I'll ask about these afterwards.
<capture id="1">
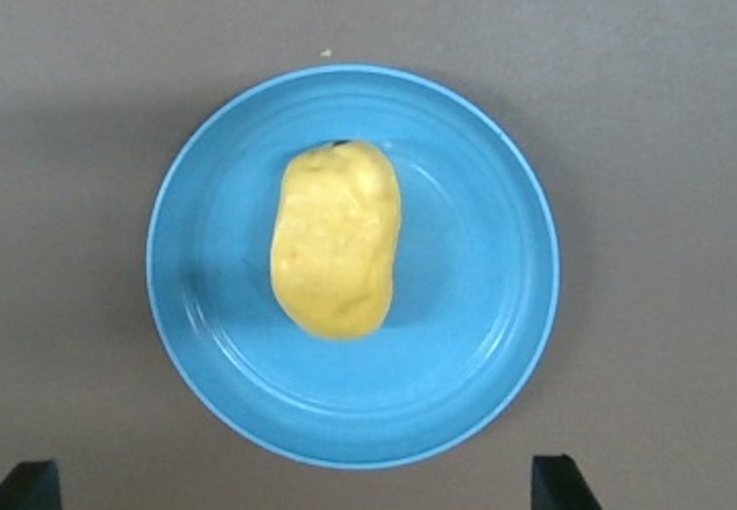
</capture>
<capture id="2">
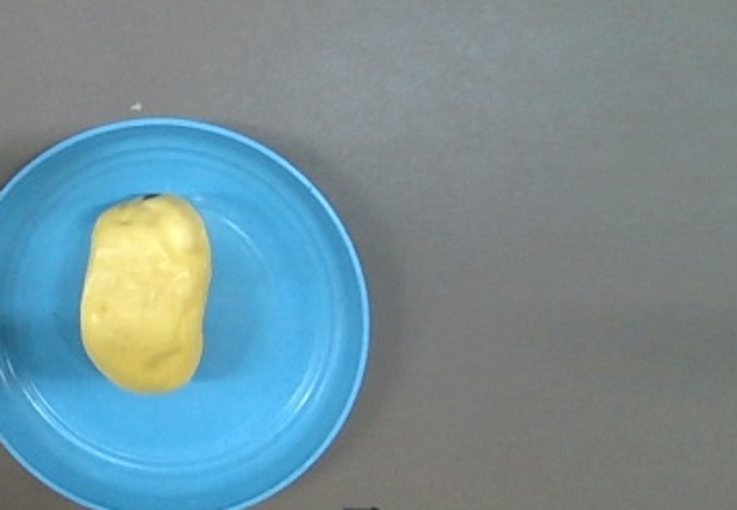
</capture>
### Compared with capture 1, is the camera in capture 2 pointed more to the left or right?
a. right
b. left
a

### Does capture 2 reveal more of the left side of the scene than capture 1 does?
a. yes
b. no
b

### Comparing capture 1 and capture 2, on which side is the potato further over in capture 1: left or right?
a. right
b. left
a

